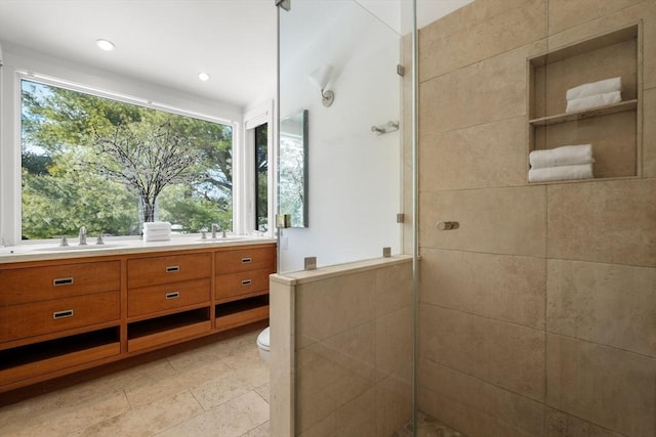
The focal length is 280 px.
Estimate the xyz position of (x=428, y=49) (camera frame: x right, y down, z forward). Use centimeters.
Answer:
(55, -91, 153)

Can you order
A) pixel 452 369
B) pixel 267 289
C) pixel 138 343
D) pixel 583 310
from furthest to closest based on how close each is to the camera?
pixel 267 289
pixel 138 343
pixel 452 369
pixel 583 310

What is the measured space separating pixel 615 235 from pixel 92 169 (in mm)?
3445

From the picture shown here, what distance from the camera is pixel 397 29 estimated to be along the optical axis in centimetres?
165

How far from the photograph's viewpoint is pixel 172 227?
2.87 meters

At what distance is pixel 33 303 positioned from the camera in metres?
1.67

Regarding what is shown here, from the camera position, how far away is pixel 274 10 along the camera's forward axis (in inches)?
73.9

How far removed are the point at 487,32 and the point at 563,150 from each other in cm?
66

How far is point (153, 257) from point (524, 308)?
2333 mm

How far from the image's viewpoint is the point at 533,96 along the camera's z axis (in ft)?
4.01

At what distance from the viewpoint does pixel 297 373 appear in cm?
108

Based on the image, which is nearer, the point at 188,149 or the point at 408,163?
the point at 408,163

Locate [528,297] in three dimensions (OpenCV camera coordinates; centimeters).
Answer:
(87, 34, 124)

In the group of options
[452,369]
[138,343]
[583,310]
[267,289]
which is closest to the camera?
[583,310]

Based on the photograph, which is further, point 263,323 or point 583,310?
point 263,323

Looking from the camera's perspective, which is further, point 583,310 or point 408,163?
point 408,163

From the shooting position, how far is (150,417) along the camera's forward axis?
1539mm

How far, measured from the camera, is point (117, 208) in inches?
102

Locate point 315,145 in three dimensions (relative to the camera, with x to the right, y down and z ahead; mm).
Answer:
(-73, -414, 1613)

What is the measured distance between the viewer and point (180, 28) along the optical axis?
2.00 meters

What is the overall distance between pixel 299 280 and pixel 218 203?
7.93ft

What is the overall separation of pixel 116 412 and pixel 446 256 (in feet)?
6.59

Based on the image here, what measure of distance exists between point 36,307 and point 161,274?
67cm
